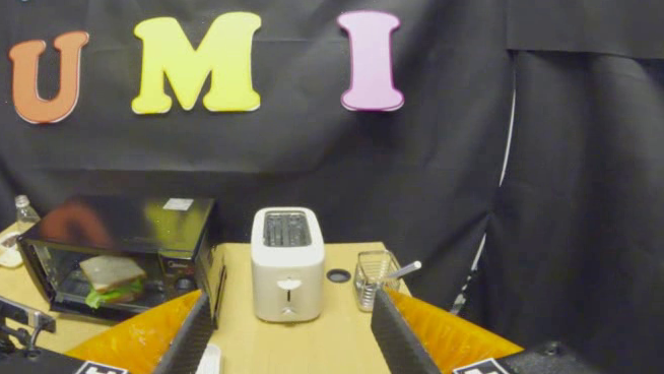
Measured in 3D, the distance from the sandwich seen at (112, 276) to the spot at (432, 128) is 84 centimetres.
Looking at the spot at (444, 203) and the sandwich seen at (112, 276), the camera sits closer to the sandwich seen at (112, 276).
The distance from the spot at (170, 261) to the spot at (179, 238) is 6 centimetres.
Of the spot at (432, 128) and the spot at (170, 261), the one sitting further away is the spot at (432, 128).
